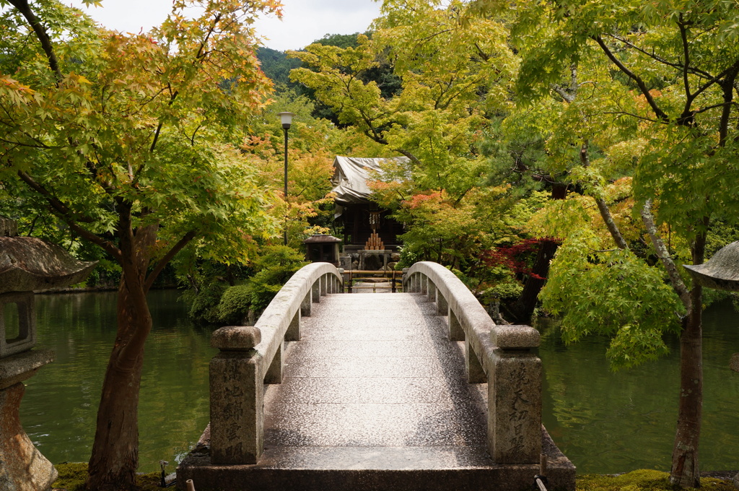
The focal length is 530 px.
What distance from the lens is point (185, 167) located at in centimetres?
548

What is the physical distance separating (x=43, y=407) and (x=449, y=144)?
15594 mm

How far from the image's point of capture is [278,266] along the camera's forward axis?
18.4m

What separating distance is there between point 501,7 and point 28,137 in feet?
15.7

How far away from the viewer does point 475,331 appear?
518 cm

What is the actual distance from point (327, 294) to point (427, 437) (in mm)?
7697

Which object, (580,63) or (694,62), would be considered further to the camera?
(580,63)

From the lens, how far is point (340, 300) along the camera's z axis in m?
10.6

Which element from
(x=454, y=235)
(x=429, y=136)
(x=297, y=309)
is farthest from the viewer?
(x=429, y=136)

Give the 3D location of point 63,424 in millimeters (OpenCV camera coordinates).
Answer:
(-6570, 3855, 11438)

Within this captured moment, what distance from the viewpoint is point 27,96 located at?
13.3ft

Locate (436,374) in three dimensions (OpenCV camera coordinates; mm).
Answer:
(778, 1501, 6199)

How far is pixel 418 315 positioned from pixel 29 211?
579 cm

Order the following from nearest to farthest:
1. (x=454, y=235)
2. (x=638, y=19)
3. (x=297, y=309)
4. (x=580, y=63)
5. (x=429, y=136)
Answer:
(x=638, y=19) → (x=297, y=309) → (x=580, y=63) → (x=454, y=235) → (x=429, y=136)

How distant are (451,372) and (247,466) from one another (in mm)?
2809

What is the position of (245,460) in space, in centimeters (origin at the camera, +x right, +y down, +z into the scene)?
(-99, 171, 423)

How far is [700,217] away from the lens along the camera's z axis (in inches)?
205

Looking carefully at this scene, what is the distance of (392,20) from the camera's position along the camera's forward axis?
11836mm

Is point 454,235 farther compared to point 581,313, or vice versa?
point 454,235

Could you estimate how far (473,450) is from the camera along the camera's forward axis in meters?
4.47

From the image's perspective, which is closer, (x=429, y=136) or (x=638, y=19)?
(x=638, y=19)

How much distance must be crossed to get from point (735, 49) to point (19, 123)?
21.0 ft

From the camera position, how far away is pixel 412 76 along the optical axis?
80.5 feet
